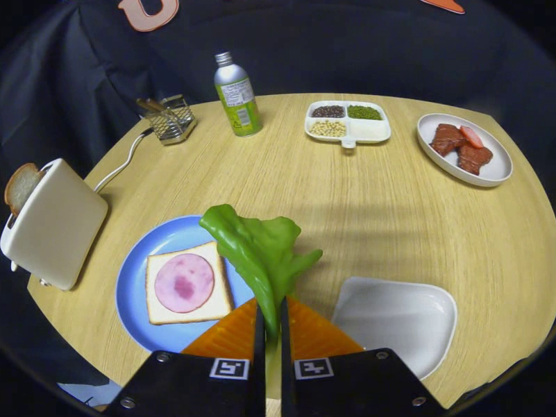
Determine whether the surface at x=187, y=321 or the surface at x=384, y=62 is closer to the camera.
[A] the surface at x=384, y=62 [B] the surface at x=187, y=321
B

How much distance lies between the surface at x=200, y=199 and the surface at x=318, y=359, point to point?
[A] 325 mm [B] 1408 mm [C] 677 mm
A

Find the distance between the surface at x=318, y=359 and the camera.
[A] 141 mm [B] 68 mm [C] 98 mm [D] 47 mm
B

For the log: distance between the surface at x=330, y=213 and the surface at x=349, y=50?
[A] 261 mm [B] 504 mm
B

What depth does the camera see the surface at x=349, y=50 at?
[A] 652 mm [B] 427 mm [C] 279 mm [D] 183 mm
B

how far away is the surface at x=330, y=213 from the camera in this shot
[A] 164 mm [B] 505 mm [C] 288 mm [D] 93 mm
C

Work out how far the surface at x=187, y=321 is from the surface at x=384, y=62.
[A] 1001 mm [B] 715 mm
B

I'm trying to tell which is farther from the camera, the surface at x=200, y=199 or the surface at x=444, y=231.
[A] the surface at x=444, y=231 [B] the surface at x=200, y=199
B

